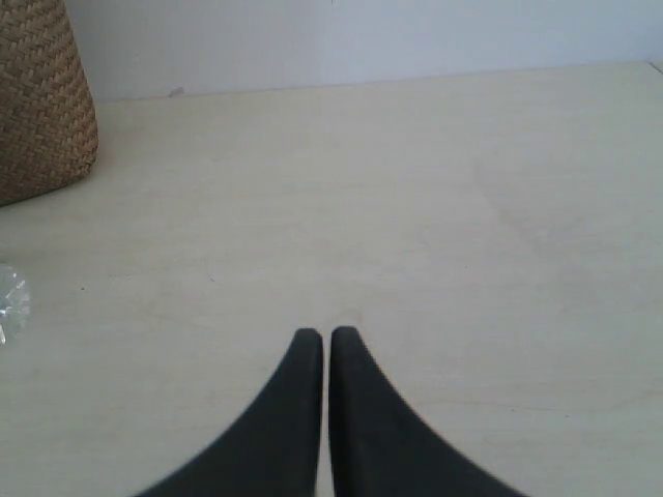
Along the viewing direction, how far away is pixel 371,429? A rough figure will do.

8 centimetres.

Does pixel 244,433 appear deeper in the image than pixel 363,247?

No.

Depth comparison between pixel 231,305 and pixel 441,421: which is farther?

Pixel 231,305.

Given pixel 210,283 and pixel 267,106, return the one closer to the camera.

Pixel 210,283.

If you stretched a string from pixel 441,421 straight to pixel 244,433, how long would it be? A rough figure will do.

23 centimetres.

